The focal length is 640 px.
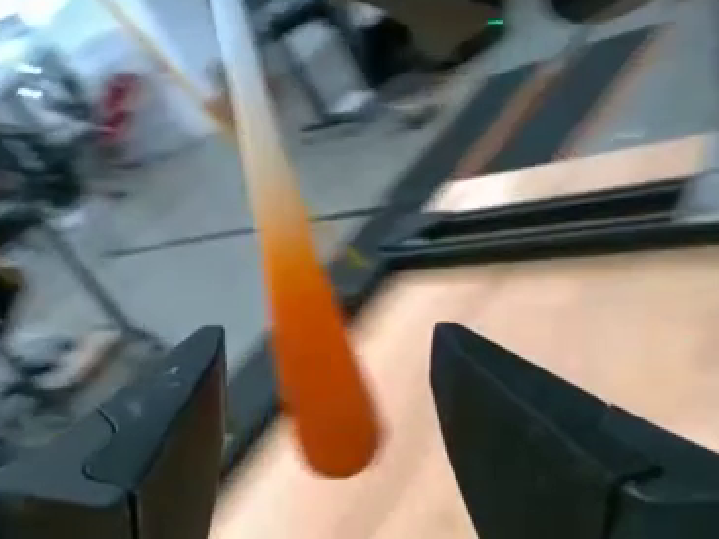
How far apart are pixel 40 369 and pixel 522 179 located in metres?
2.674

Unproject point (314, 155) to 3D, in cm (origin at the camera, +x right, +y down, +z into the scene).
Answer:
(-33.4, -81.4, 451.1)

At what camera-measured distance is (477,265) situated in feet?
2.050

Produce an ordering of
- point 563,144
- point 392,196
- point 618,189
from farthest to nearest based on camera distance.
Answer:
point 392,196
point 563,144
point 618,189

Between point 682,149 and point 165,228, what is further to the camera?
point 165,228

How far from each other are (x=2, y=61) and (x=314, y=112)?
239.7 centimetres

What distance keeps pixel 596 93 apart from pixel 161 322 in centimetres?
232.1

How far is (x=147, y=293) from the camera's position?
362.8 centimetres

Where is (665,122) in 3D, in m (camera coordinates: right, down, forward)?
(1.082, -0.531, 2.407)

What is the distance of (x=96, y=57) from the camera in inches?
196.25

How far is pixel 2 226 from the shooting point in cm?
245.1

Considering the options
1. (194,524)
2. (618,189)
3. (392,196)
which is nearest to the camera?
(194,524)

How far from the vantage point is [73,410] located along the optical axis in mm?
2525

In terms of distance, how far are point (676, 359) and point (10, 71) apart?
514.2cm

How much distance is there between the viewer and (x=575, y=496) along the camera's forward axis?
0.224 ft

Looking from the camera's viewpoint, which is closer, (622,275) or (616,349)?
(616,349)

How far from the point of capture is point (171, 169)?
221.52 inches

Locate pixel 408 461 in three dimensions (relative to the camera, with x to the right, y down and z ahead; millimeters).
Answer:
(32, 133, 454)

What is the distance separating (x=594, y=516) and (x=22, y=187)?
2787 millimetres

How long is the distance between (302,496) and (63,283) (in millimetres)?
3270

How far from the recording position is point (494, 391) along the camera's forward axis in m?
0.084

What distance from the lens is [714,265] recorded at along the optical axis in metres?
0.477
